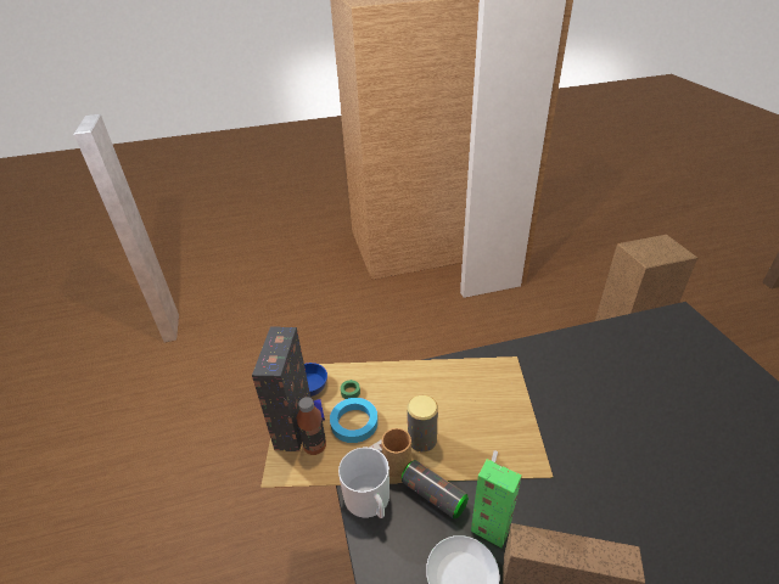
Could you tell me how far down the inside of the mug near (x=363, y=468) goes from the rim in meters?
approx. 0.092 m
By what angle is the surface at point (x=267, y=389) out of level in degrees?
approx. 90°
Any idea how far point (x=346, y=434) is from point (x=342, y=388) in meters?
approx. 0.142 m
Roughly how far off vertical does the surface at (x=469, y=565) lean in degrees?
approx. 90°
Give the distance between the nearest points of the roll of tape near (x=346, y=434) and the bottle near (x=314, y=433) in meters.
approx. 0.023 m
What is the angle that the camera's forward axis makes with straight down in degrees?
approx. 52°
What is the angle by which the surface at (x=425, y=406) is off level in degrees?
approx. 0°
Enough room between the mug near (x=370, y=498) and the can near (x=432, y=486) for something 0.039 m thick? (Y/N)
N
